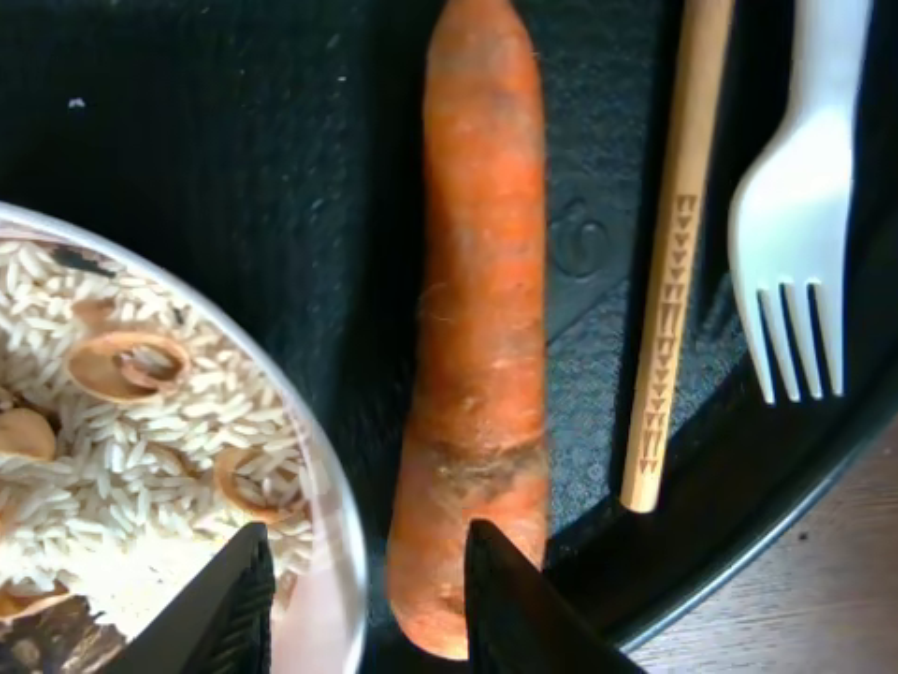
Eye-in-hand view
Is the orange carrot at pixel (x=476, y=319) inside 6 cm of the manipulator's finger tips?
yes
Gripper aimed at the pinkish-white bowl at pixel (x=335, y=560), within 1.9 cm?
yes
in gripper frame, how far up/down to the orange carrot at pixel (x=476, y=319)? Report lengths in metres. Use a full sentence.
For the arm to point straight at the orange carrot at pixel (x=476, y=319), its up/down shift in the gripper's own frame is 0.028 m up.
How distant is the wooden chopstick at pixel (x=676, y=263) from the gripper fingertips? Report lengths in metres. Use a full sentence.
The gap between the jaw tips and the wooden chopstick at pixel (x=676, y=263) is about 0.085 m.
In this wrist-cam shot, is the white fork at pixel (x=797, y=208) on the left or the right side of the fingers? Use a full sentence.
The white fork at pixel (x=797, y=208) is positioned to the gripper's right.
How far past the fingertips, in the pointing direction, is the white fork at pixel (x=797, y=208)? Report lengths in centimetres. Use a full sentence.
To be level with the white fork at pixel (x=797, y=208), the gripper must still advance 5.2 cm.
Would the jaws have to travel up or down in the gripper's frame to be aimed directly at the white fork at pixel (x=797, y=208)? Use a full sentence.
To aim directly at the white fork at pixel (x=797, y=208), the end effector must shift, in its own frame, up.
